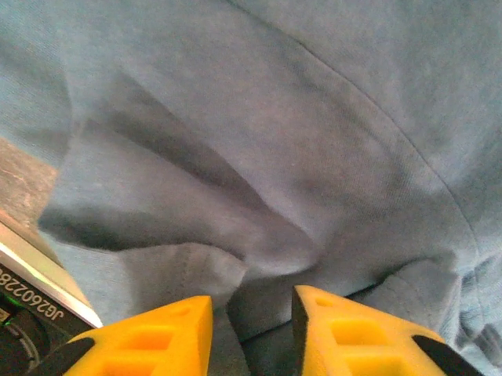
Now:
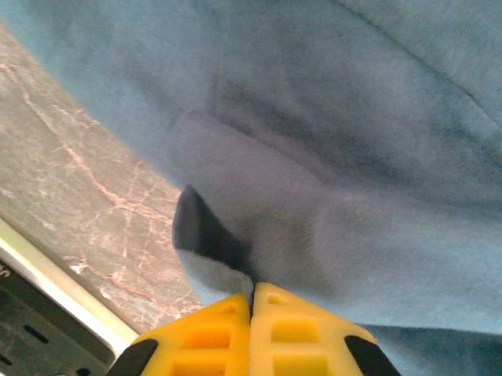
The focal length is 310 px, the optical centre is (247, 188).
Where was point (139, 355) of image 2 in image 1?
on the gripper
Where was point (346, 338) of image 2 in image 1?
on the gripper
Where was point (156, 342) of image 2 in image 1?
on the gripper
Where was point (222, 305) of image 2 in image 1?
on the gripper
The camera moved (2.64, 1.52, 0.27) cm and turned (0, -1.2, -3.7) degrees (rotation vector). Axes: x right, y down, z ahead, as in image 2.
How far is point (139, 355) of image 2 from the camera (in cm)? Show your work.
In image 1: it moves with the camera, so can't triangulate
Estimated depth: about 5.9 cm
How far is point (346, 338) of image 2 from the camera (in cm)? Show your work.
In image 1: it moves with the camera, so can't triangulate
Estimated depth: about 6.3 cm
